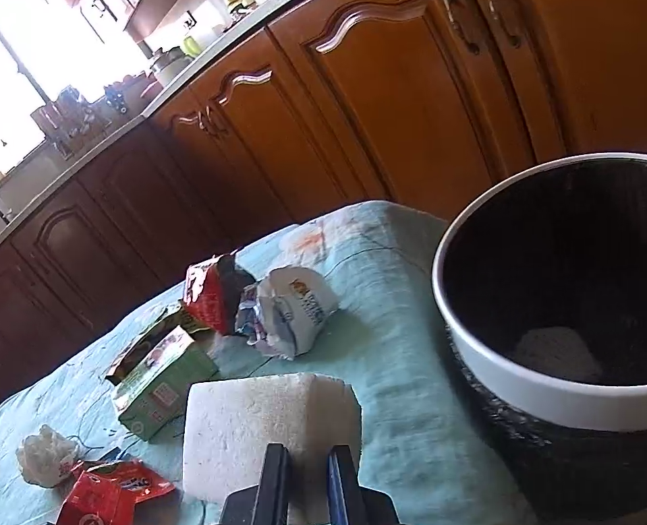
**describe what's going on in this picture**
a gripper is at a white foam-like block over a light blue cloth scattered with crumpled packaging, with a bin on the right and wooden kitchen cabinets behind.

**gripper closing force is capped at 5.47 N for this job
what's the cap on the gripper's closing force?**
5.47 N

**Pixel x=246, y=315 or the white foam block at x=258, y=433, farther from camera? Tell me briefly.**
pixel x=246, y=315

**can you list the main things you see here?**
white block, green box, crumpled wrappers, round bin, blue cloth, wooden cabinets, gripper jaws

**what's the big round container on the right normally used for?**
holding trash

